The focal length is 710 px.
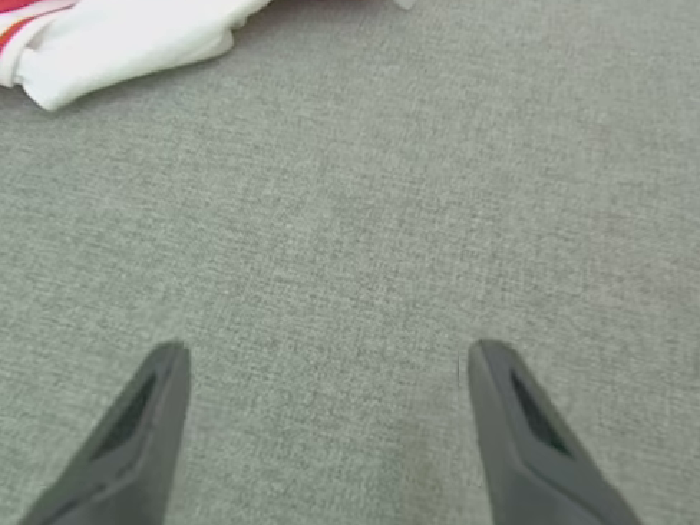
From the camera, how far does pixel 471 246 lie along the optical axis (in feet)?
0.560

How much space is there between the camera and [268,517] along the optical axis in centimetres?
13.0

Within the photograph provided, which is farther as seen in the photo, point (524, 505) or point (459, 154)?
point (459, 154)

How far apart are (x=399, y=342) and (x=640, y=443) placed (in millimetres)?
52

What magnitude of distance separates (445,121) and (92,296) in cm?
10.6

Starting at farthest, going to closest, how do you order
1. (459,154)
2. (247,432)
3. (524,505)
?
(459,154)
(247,432)
(524,505)

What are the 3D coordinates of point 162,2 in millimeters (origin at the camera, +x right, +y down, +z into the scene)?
(-54, -74, 201)

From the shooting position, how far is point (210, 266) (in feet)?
0.534

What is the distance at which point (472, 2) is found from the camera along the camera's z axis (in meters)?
0.252

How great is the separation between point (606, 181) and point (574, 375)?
0.204 feet

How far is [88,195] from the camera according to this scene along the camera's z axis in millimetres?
174

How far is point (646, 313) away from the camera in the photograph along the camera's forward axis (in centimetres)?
16.1

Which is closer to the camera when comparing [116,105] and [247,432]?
[247,432]

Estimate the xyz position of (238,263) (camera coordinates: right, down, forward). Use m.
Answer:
(-0.026, 0.000, 0.164)

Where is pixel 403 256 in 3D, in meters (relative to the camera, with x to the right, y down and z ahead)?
(0.012, -0.001, 0.167)

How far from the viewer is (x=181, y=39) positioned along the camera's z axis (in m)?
0.200

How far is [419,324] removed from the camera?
15.6 cm

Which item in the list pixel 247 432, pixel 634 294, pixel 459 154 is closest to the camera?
pixel 247 432

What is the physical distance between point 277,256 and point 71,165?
6.3 centimetres

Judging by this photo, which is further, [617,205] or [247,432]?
[617,205]

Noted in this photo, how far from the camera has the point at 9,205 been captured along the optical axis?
0.171m

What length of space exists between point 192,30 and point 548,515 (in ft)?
0.561

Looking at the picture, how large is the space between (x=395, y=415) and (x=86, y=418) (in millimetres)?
62
